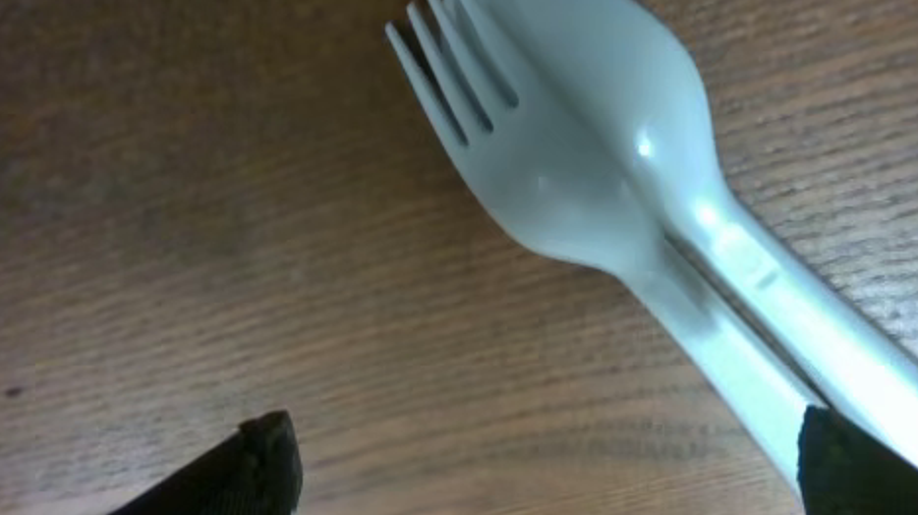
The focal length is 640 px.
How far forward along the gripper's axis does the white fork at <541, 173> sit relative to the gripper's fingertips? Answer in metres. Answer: 0.030 metres
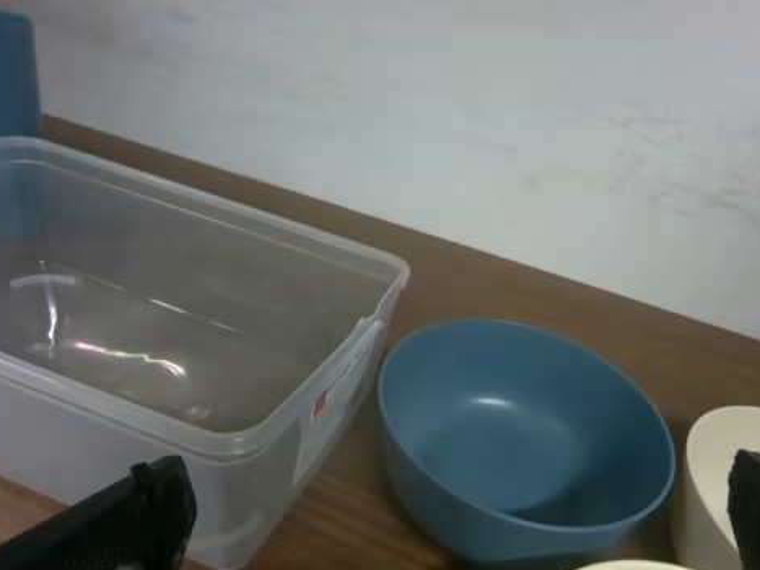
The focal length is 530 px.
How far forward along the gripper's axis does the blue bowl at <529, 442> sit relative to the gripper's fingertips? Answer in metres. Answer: 0.214 metres
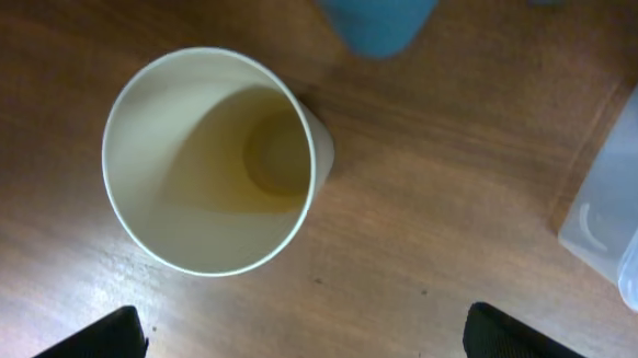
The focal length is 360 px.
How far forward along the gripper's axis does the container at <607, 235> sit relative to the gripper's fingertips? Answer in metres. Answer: 0.157 metres
